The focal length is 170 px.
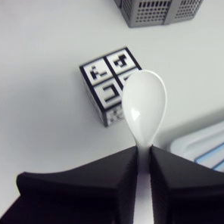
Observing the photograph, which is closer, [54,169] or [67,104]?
[54,169]

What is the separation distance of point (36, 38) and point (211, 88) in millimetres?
314

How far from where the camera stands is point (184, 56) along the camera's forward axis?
0.26 m

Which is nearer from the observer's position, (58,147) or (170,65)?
(58,147)

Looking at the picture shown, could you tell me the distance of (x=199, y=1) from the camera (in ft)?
0.77

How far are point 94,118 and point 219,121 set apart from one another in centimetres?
18.3

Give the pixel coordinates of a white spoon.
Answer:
(143, 101)

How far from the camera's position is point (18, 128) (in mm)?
222

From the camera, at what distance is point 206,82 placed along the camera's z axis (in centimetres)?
24.1

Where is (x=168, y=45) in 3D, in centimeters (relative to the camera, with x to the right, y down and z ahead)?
(9.2, -11.4, 26.4)

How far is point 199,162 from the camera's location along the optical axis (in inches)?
7.83

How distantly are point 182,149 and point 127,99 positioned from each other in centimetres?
11.5

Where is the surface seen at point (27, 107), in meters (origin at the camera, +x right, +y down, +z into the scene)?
(-0.124, -0.005, 0.231)

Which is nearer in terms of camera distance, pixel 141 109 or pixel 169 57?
pixel 141 109

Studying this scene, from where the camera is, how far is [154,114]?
0.319 feet

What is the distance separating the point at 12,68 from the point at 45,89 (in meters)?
0.09

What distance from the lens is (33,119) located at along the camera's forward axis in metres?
0.23

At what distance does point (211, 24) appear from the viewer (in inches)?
11.33
